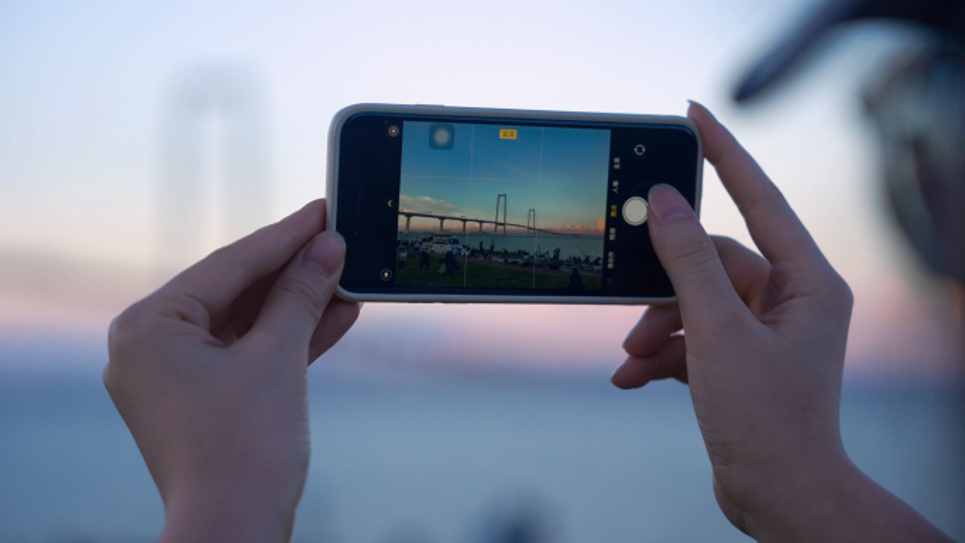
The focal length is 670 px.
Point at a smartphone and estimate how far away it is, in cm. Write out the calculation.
Position in the image: (502, 203)
Endpoints: (328, 203), (697, 203)
Apparent span = 697 - 328 = 369 px
Actual span: about 14.2 cm
Distance = focal length * actual span / apparent span = 670 * 14.2 / 369 = 25.8 cm
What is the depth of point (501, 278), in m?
0.261
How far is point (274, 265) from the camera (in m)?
0.217
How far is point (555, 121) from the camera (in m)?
0.259
